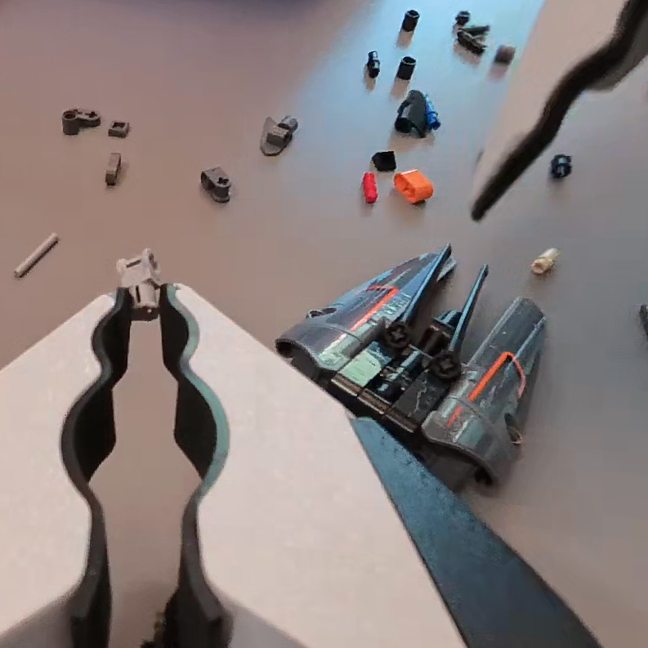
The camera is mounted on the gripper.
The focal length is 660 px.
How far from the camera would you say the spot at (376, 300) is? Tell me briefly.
About 221 mm from the camera.

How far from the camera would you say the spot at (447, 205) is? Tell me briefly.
About 296 mm from the camera.

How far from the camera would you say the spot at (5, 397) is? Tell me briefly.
About 89 mm from the camera.

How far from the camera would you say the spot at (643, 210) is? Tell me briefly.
About 318 mm from the camera.

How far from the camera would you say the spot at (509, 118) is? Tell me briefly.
About 202 mm from the camera.

